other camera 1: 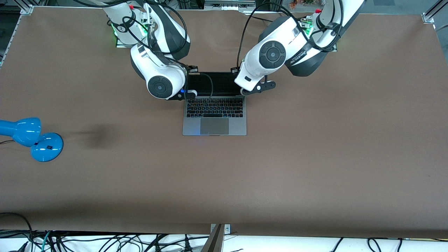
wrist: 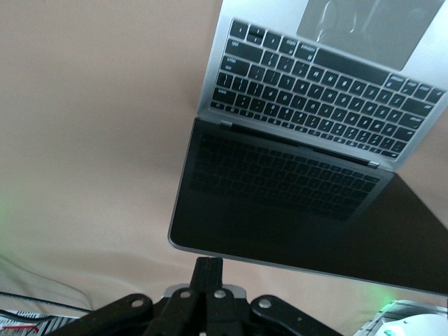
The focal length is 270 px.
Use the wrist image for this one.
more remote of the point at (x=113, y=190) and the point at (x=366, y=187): point at (x=113, y=190)
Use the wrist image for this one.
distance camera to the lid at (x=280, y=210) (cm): 23.6
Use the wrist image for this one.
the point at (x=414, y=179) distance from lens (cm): 40.4
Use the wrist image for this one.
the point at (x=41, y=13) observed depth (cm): 28.1
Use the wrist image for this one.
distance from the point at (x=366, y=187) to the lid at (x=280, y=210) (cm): 14.6
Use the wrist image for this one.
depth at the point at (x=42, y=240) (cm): 45.9
